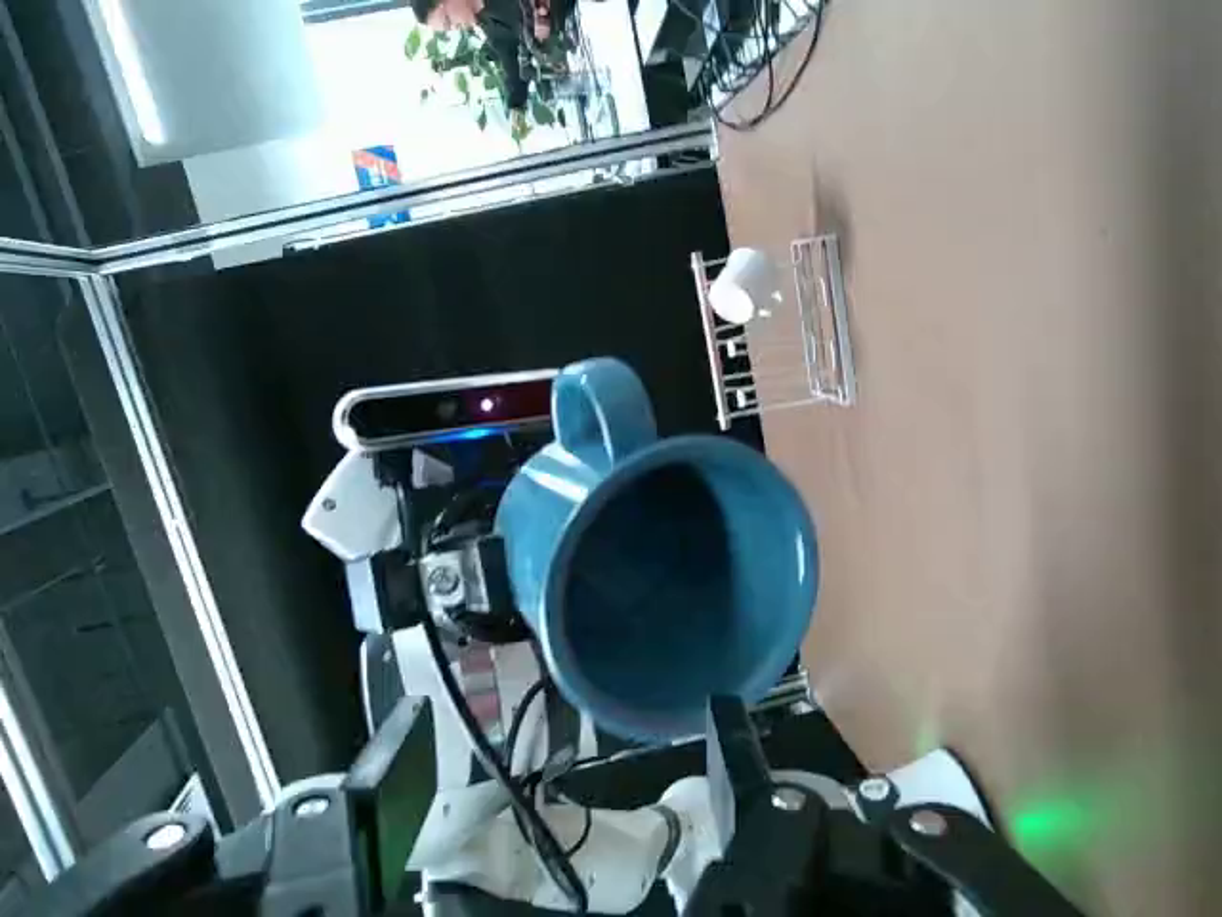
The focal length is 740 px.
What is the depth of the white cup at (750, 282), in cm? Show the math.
Real size ≈ 9.6 cm
Edges: (727, 319), (767, 256)
Apparent size = √((767 - 727)² + (319 - 256)²) = 75 px
Distance = focal length · real size / apparent size = 740 · 9.6 / 75 = 94.7 cm
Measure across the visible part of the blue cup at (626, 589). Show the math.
Real size ≈ 7.3 cm
Edges: (561, 689), (727, 439)
Apparent size = √((727 - 561)² + (689 - 439)²) = 300 px
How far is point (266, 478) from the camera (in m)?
1.458
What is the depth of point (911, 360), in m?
0.839
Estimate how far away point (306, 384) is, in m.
1.444
